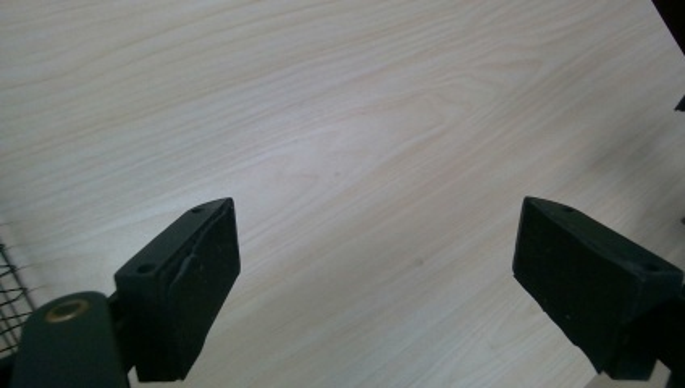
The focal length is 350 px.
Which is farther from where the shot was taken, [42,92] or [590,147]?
[590,147]

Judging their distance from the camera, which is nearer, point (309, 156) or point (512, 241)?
point (309, 156)

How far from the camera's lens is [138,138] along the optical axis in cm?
21.2

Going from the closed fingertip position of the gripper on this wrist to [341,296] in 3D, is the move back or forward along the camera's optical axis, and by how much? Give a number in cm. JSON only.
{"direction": "forward", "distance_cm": 11.6}

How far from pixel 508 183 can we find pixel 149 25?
28.3 cm

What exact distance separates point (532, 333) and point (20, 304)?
0.327m

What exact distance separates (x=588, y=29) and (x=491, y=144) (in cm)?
17.5

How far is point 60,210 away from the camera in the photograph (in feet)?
0.639

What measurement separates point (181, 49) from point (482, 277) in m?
0.263

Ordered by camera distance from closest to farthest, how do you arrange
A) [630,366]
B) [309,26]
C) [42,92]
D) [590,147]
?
[630,366] < [42,92] < [309,26] < [590,147]

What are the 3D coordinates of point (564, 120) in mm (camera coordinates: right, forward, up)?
(196, 308, 65)

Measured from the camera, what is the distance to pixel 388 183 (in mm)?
252

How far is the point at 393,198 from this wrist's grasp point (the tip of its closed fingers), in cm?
14.0

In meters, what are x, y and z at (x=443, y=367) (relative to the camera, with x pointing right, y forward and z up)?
(0.069, 0.239, -0.119)

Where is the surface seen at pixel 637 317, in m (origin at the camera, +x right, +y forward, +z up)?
(0.053, 0.063, -0.022)

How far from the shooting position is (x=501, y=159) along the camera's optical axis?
0.283 metres

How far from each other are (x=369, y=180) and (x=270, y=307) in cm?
10.7

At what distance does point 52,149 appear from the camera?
0.652ft

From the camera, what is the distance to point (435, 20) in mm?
289

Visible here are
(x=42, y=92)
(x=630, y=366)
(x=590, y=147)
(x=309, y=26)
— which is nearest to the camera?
(x=630, y=366)

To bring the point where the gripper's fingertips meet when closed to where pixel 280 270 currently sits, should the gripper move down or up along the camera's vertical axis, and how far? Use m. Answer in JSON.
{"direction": "down", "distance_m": 0.041}

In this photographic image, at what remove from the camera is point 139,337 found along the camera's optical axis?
6.5cm

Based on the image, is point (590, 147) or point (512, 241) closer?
point (512, 241)

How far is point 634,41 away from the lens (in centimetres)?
35.1

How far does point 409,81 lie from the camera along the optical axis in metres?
0.272

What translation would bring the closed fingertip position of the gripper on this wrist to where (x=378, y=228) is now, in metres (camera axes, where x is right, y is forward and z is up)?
(0.015, 0.131, -0.016)

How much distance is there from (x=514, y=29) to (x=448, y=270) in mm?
223
